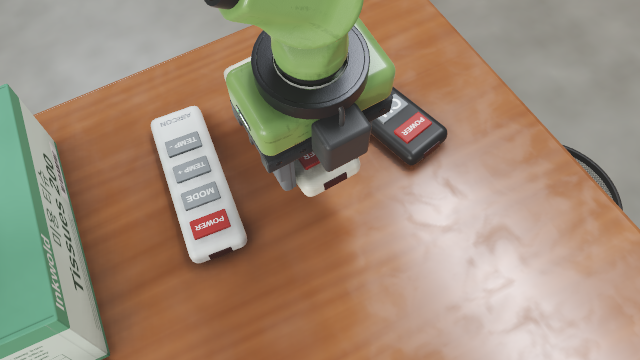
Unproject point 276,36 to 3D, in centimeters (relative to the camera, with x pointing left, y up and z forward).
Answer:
(2.1, 6.9, 27.9)

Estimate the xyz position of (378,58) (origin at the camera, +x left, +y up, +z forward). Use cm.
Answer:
(-3.6, 7.4, 35.2)

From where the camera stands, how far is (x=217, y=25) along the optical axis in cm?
168.7

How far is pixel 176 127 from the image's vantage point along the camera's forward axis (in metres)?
0.546

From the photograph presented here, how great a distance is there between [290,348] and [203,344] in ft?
0.226

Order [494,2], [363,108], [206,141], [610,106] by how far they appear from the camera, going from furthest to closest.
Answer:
[494,2], [610,106], [206,141], [363,108]

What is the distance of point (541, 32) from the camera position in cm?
157.2

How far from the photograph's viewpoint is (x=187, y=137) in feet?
1.754

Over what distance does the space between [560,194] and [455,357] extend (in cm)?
17.2

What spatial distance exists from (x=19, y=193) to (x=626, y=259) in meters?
0.473

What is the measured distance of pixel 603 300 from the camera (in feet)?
1.464

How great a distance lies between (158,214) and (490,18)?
134.7 cm

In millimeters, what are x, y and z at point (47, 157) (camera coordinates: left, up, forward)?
(243, 20, 518)

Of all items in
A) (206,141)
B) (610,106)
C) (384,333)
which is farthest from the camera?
(610,106)

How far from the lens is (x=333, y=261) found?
1.579ft

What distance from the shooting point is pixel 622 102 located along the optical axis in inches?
56.30

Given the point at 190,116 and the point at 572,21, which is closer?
the point at 190,116

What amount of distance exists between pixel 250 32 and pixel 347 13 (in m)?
0.379

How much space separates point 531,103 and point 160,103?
3.649 ft

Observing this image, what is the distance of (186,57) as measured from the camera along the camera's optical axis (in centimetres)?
61.7

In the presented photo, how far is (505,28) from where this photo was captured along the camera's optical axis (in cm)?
159.0

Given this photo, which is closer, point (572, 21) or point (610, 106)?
point (610, 106)

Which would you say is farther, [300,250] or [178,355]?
[300,250]
